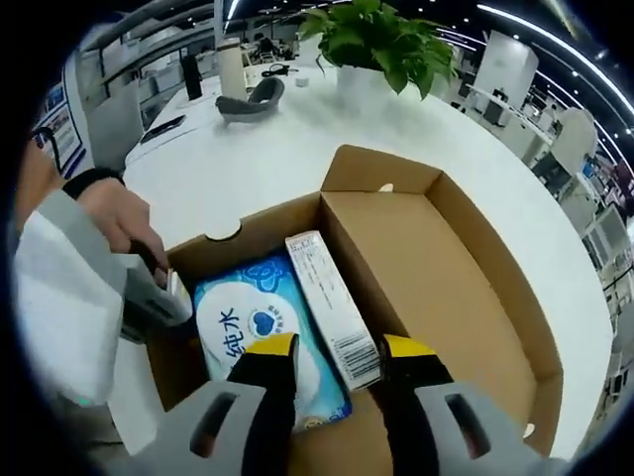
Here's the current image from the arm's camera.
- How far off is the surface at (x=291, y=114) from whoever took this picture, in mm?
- approx. 423 mm
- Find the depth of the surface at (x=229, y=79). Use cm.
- approx. 35 cm
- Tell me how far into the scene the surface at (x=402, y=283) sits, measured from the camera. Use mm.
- approx. 124 mm
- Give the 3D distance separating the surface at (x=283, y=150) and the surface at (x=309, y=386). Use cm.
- approx. 34 cm
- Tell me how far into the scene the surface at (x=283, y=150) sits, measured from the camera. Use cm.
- approx. 33 cm
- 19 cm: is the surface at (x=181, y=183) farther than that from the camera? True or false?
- true
